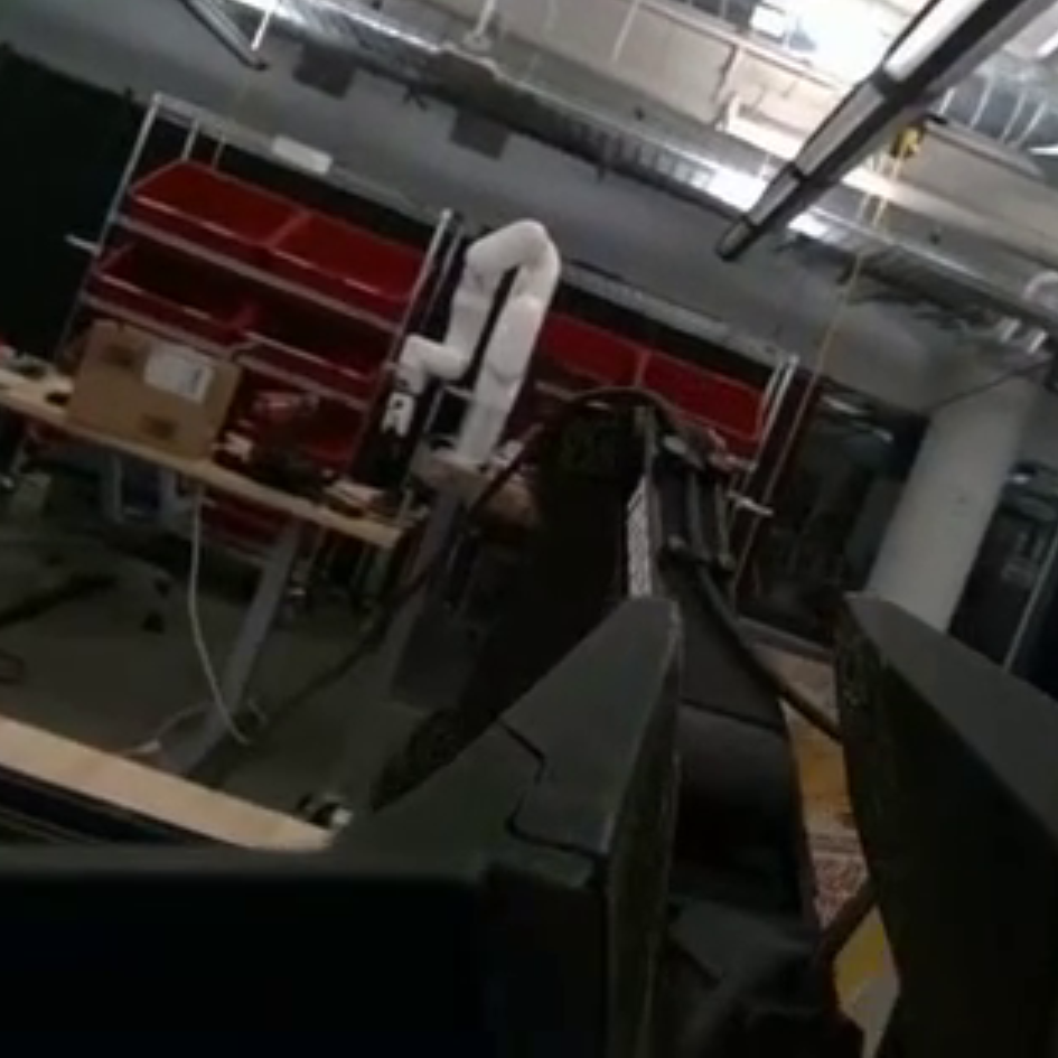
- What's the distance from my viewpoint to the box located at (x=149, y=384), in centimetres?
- 270.4 cm.
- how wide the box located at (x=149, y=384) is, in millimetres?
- 252 mm.
